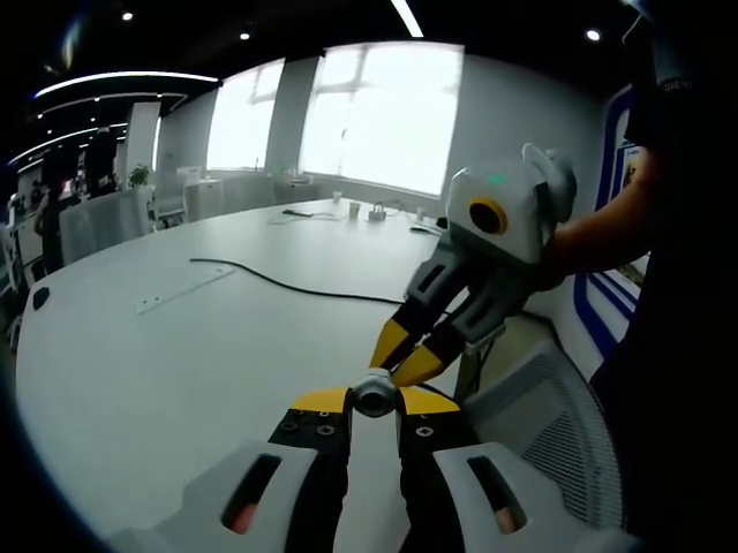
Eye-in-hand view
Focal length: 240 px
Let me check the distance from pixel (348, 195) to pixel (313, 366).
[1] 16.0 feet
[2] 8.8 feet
[2] 8.8 feet
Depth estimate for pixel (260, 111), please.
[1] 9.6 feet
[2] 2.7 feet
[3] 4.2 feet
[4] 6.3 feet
[1] 9.6 feet
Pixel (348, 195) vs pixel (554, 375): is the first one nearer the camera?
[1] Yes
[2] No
[2] No
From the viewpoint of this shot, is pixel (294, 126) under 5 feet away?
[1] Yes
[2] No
[2] No
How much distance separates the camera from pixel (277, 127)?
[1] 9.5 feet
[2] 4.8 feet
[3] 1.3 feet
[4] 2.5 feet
[1] 9.5 feet
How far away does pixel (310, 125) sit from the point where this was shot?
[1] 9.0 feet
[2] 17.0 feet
[1] 9.0 feet
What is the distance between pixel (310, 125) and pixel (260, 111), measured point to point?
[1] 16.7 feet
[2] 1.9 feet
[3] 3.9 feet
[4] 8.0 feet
[3] 3.9 feet
